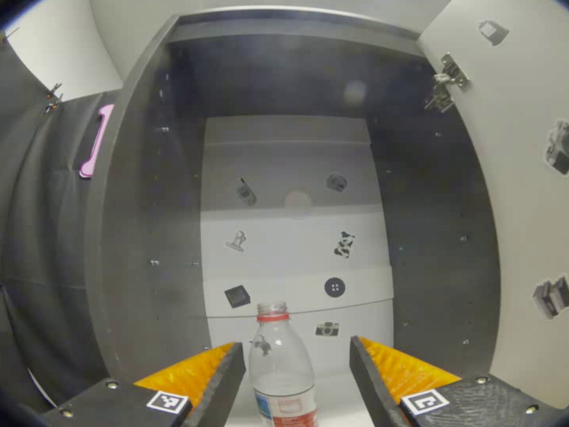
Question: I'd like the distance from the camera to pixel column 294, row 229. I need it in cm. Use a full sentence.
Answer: The estimated depth of pixel column 294, row 229 from the camera is 36.1 centimetres.

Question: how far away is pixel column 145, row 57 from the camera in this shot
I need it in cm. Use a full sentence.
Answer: From the viewpoint of this photo, pixel column 145, row 57 is 18.8 centimetres away.

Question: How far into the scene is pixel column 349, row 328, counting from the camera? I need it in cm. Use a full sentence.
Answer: Pixel column 349, row 328 appears at a camera distance of 32.8 centimetres.

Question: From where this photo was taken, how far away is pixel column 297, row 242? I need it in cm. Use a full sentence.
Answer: Looking through the camera, pixel column 297, row 242 is about 35.6 centimetres away.

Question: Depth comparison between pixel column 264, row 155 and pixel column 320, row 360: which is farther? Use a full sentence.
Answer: Between pixel column 264, row 155 and pixel column 320, row 360, the one lying at greater depth is pixel column 264, row 155.

